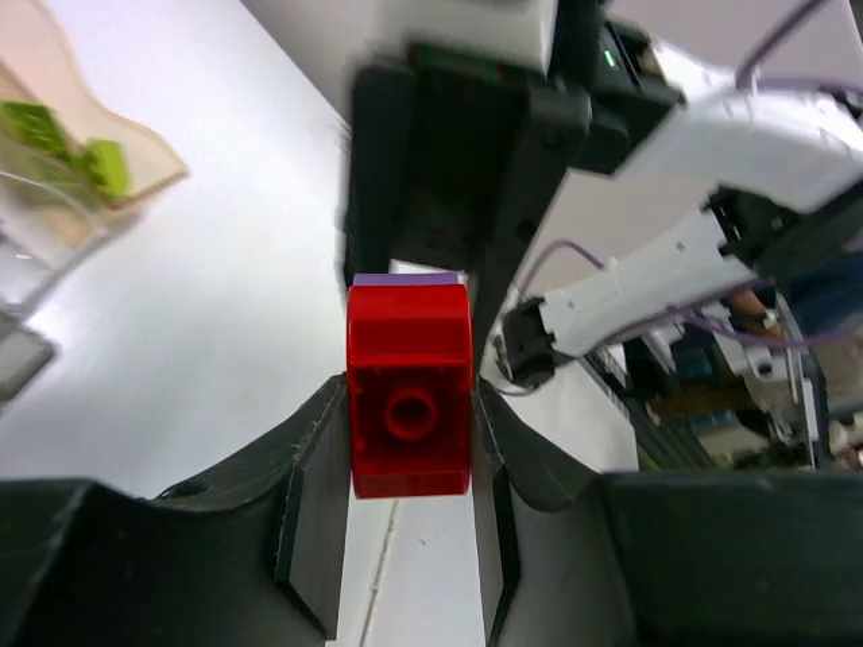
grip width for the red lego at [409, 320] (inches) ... 1.2
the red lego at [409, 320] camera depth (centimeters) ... 13.4
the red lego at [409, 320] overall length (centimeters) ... 6.1
